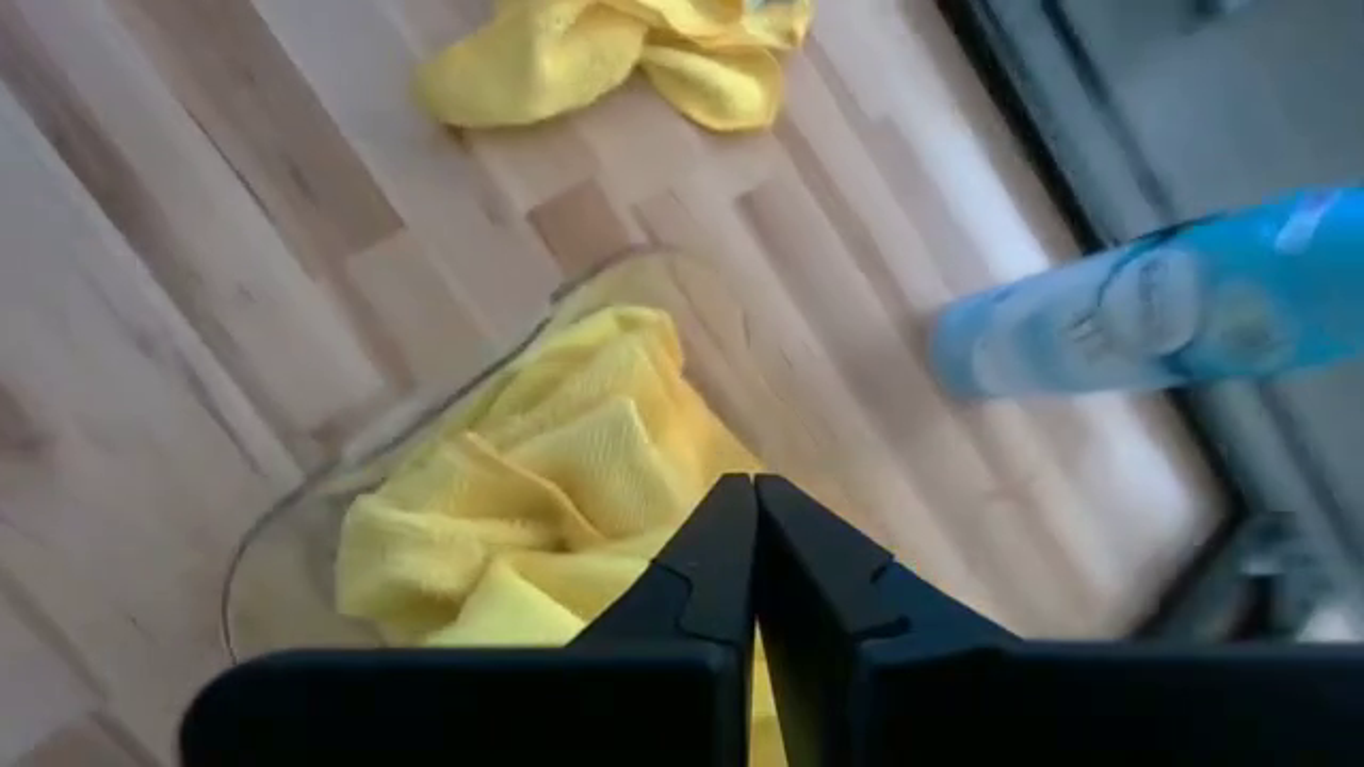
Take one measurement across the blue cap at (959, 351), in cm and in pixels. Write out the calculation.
Real size ≈ 4.9 cm
Endpoints: (958, 304), (960, 397)
Apparent size = sqrt((960 - 958)^2 + (397 - 304)^2) = 93 px
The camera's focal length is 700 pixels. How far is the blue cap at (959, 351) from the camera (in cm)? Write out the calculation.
Distance from the camera = focal length * real size / apparent size = 700 * 4.9 / 93 = 36.9 cm
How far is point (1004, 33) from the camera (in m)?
0.394
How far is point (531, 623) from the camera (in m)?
0.189
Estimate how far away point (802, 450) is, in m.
0.342
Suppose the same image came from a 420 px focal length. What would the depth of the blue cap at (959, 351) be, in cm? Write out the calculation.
Distance from the camera = focal length * real size / apparent size = 420 * 4.9 / 93 = 22.1 cm
